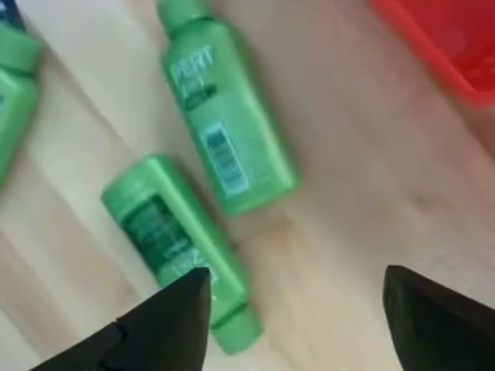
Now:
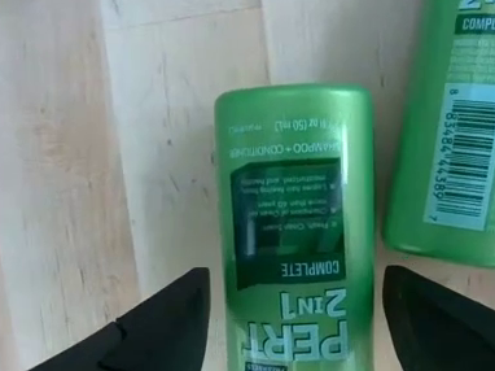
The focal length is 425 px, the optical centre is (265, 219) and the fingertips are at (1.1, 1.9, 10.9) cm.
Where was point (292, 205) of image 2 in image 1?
[149, 226]
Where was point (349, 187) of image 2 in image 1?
[171, 203]
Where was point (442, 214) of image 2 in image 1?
[231, 189]
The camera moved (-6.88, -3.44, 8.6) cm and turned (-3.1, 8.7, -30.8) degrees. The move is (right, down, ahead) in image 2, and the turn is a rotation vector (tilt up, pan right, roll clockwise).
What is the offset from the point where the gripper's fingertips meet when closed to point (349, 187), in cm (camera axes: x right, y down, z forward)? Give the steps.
Same point in image 1: (171, 203)
Lens distortion: small
Corrected for the turn = (171, 203) rotated by (3.1, -8.7, 30.8) degrees = (132, 114)
Parallax in x = 132 − 349 = -217 px
Pixels from centre = 132 − 265 = -133 px
Depth = (focal length × move right − pixels from centre × move ahead) / parallax = (425 × (-6.88) − (-133) × 8.6) / (-217) = (-2924 − (-1143.8)) / (-217) = -1780.2 / (-217) = 8.2 cm
Right of the camera = (x − centre x) × depth / focal length = (349 − 265) × 8.2 / 425 = 1.6 cm
Down from the camera = (y − centre y) × depth / focal length = (187 − 219) × 8.2 / 425 = -0.6 cm
From the fingertips = (right, down, depth) − fingertips = (1.6, -0.6, 8.2) − (1.1, 1.9, 10.9) = (0.5, -2.5, -2.7) cm
Would the fingertips close on that exact spot? no
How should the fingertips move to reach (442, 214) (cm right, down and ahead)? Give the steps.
Same point in image 1: (231, 189)
Lens distortion: small
Corrected for the turn = (231, 189) rotated by (3.1, -8.7, 30.8) degrees = (195, 135)
Parallax in x = 195 − 442 = -247 px
Pixels from centre = 195 − 265 = -70 px
Depth = (focal length × move right − pixels from centre × move ahead) / parallax = (425 × (-6.88) − (-70) × 8.6) / (-247) = (-2924 − (-602)) / (-247) = -2322 / (-247) = 9.4 cm
Right of the camera = (x − centre x) × depth / focal length = (442 − 265) × 9.4 / 425 = 3.9 cm
Down from the camera = (y − centre y) × depth / focal length = (214 − 219) × 9.4 / 425 = -0.1 cm
From the fingertips = (right, down, depth) − fingertips = (3.9, -0.1, 9.4) − (1.1, 1.9, 10.9) = (2.8, -2.0, -1.5) cm
Would the fingertips close on that exact spot? no
